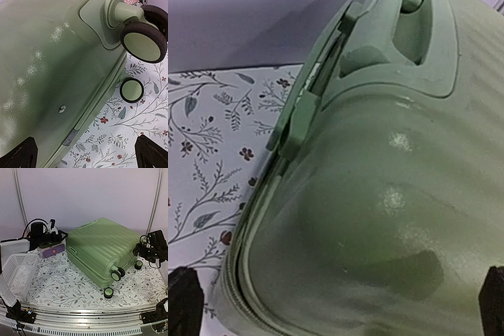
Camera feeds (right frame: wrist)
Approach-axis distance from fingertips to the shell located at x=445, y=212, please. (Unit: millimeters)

about 32 millimeters

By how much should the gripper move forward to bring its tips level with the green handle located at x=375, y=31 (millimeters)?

about 145 millimeters

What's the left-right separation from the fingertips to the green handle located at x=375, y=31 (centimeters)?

2.0 centimeters right

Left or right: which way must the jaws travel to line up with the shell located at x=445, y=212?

right

